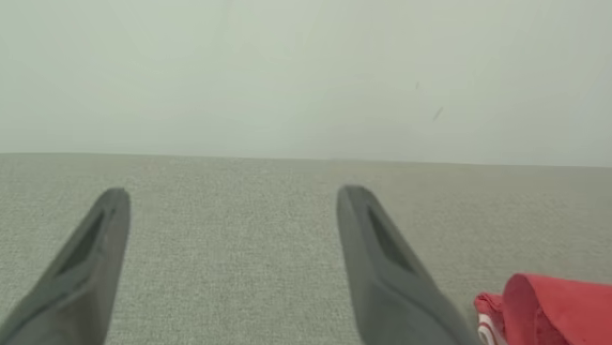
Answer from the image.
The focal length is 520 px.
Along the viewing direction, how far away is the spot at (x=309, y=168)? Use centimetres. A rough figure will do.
about 48 centimetres

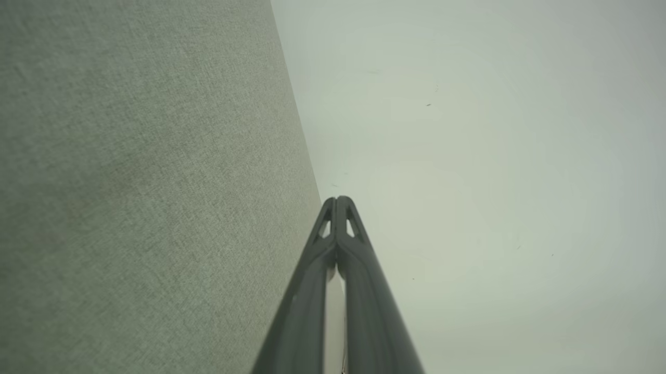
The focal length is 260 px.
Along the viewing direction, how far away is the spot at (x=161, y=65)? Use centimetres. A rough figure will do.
about 17 centimetres

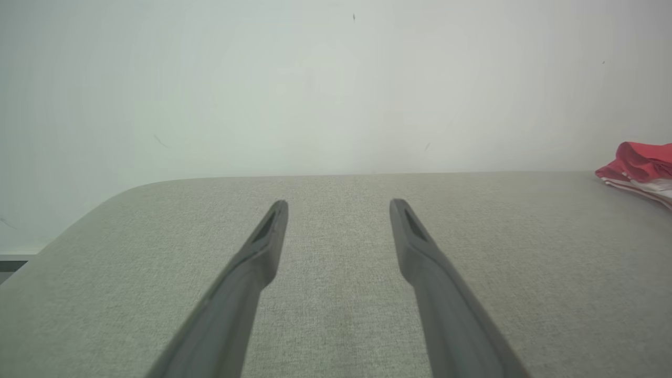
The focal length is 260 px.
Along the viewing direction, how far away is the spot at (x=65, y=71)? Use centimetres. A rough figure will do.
about 45 centimetres

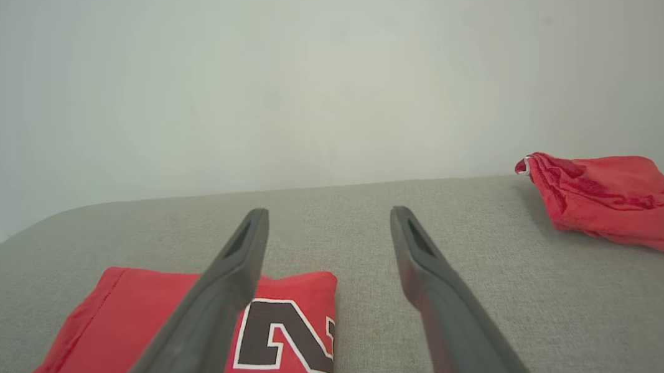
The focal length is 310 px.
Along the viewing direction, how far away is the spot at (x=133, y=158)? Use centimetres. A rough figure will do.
about 71 centimetres

